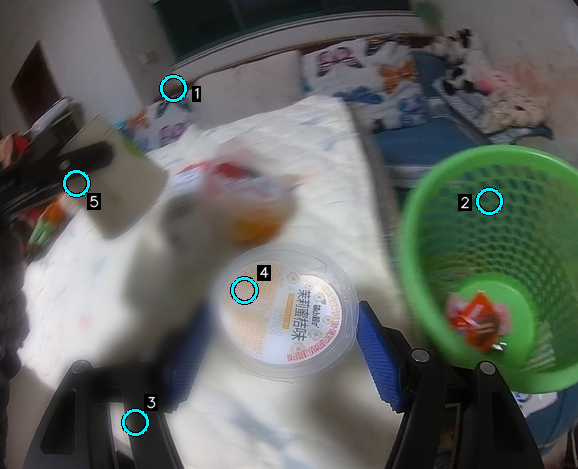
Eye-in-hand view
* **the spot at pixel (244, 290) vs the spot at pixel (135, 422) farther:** spot at pixel (244, 290)
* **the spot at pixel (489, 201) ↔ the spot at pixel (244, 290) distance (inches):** 12.8
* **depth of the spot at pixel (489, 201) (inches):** 9.9
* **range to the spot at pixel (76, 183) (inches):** 5.1
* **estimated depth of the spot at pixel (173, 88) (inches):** 60.6
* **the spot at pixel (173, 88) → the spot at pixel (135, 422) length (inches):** 81.6
